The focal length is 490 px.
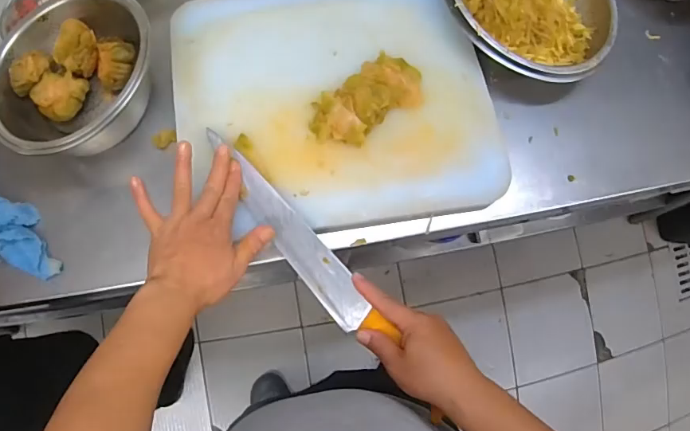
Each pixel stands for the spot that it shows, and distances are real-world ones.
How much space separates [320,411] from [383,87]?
1.190 feet

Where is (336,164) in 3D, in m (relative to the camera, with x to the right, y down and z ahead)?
(-0.009, -0.058, 0.560)

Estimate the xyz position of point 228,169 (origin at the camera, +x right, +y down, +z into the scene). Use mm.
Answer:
(-127, -51, 526)

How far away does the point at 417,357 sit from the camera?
440mm

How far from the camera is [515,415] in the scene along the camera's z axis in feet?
1.384

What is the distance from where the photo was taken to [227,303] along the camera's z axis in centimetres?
139.4

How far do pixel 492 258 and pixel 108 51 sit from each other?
1.247 m

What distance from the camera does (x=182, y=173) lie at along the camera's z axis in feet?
1.637

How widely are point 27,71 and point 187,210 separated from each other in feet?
0.973

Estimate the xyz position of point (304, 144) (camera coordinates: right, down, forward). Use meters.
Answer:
(-0.046, -0.082, 0.565)

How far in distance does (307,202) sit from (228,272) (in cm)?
12.5

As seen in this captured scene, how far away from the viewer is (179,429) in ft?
4.358

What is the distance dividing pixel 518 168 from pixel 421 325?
10.50 inches

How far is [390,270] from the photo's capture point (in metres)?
1.437

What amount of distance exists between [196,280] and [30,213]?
29.6cm

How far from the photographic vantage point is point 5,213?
0.533 m

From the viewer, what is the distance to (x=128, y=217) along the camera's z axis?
1.924ft

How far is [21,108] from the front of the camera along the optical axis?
53.2cm
